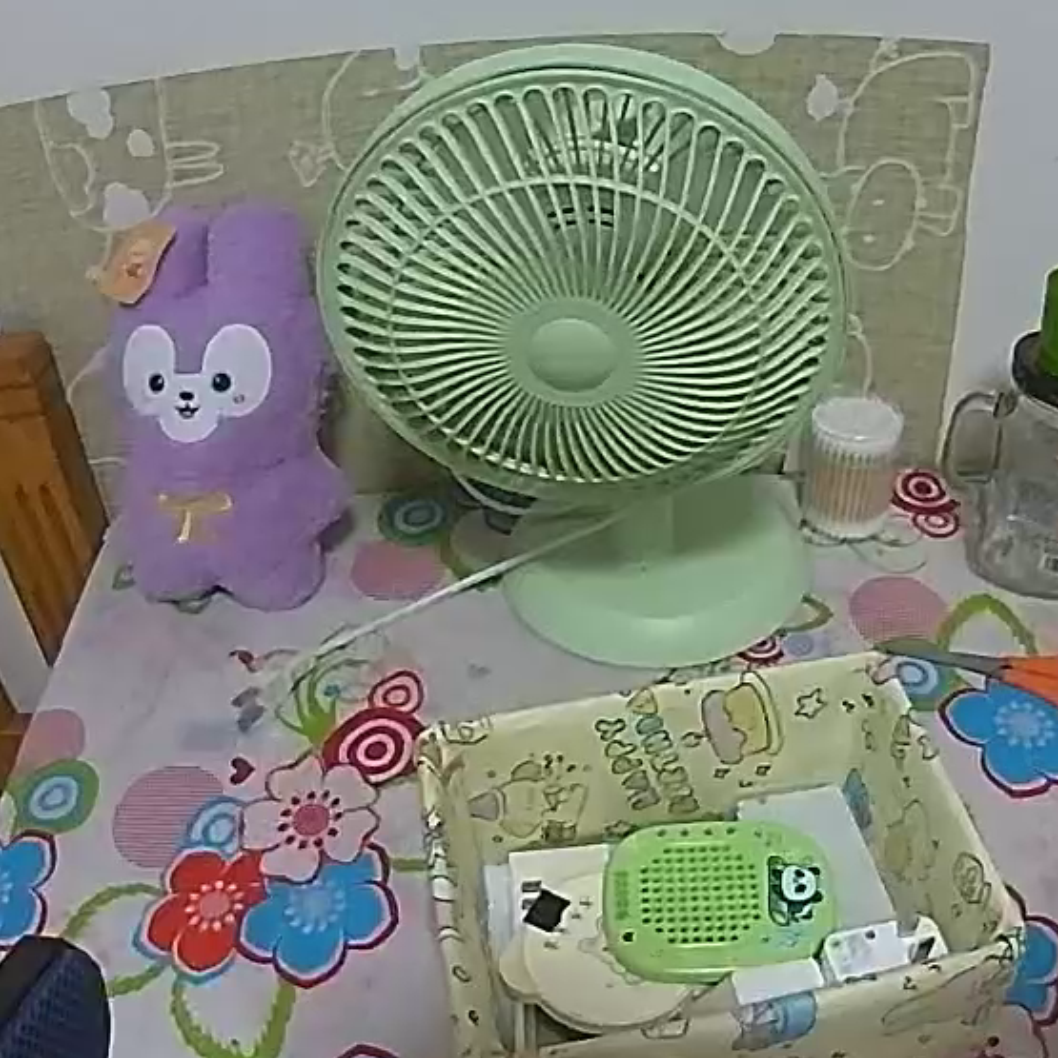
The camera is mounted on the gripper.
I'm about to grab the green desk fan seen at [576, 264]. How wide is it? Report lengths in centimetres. 21.4 cm
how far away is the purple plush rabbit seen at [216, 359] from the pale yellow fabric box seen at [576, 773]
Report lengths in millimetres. 306 mm
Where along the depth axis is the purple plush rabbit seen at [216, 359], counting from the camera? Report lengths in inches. 23.6 in
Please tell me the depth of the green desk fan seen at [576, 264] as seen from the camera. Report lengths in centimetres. 42.0 cm
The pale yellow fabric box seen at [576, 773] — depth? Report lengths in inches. 18.9 in
